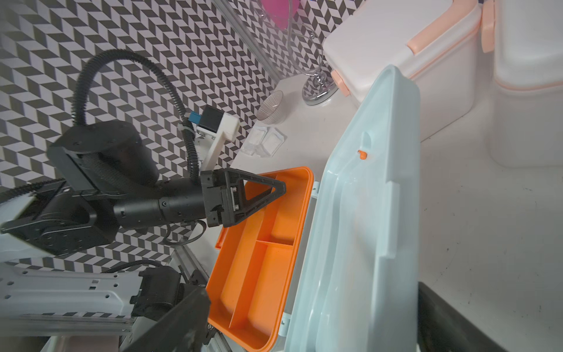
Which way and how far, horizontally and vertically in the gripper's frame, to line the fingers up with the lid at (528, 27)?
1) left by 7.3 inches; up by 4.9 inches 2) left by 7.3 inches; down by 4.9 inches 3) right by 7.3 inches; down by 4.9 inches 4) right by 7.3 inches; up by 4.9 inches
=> 4) right by 7.3 inches; up by 4.9 inches
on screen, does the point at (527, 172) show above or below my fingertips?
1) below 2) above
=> 2) above
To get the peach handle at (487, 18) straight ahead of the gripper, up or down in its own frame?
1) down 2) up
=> 2) up
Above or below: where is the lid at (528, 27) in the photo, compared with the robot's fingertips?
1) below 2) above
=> 2) above
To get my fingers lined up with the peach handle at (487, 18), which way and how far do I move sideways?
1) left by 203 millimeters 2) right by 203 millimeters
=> 2) right by 203 millimeters
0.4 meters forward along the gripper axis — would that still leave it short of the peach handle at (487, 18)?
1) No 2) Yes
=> 1) No
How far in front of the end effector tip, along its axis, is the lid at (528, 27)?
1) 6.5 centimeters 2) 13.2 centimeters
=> 2) 13.2 centimeters
